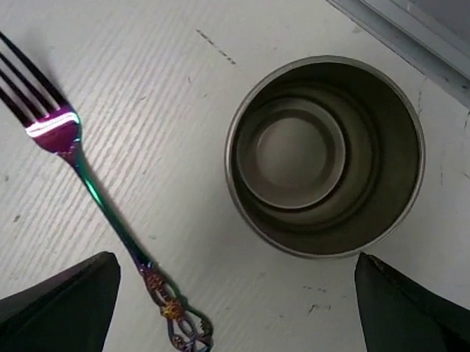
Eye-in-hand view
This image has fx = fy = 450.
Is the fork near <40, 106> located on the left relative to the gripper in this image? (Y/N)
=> Y
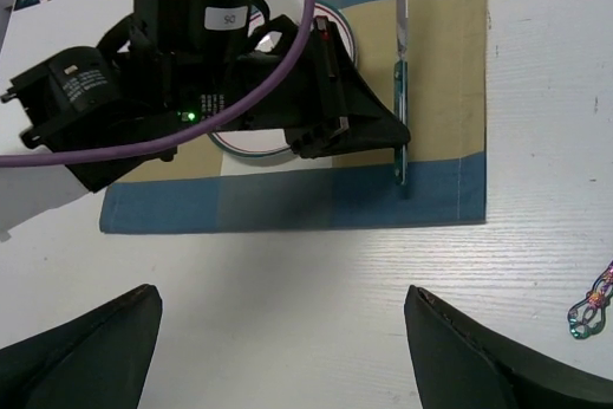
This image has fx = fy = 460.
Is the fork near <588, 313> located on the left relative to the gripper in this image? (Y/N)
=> N
